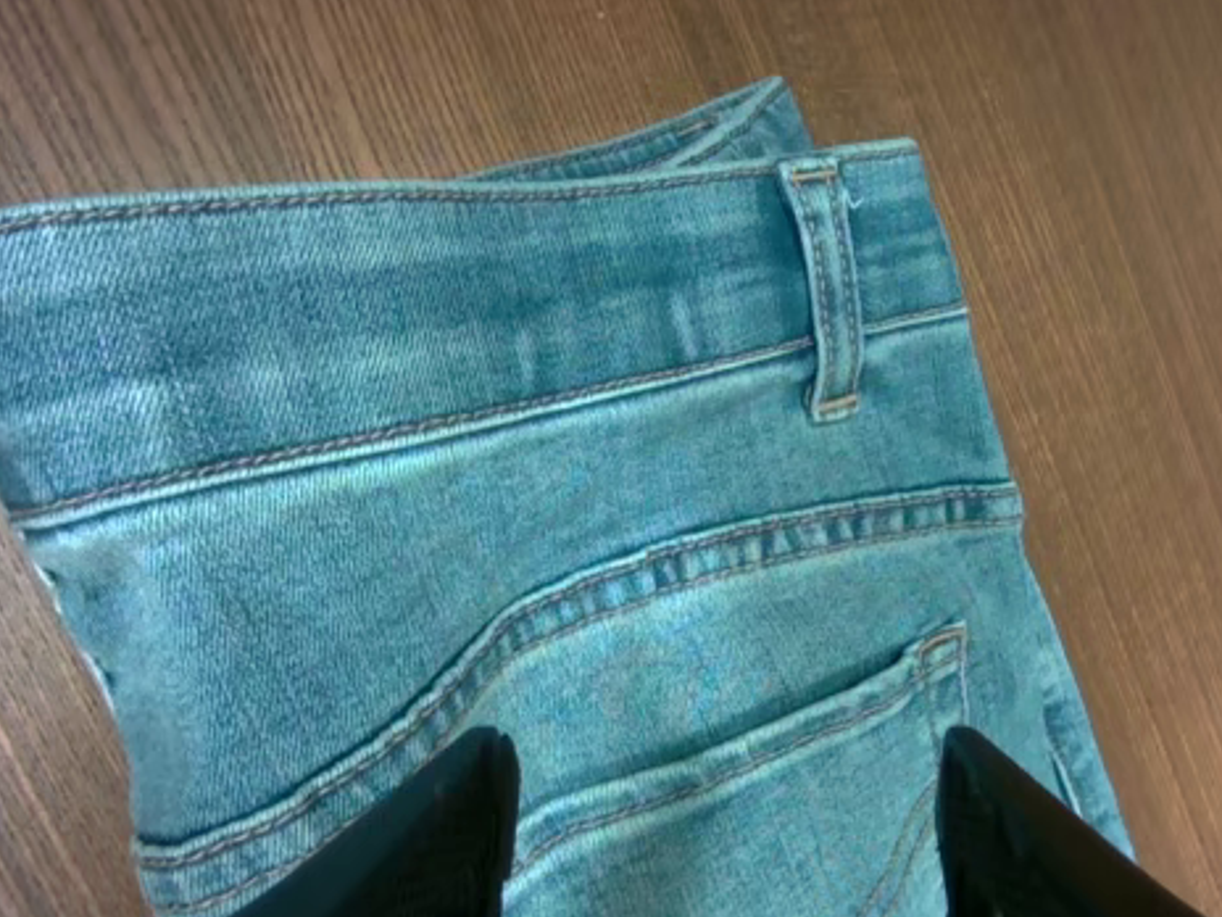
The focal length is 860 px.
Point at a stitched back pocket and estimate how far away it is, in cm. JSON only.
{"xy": [762, 839], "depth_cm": 20.4}
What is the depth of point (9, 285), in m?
0.142
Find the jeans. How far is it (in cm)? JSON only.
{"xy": [504, 449], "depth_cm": 18.1}
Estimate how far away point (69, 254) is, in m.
0.146
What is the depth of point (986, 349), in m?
0.262
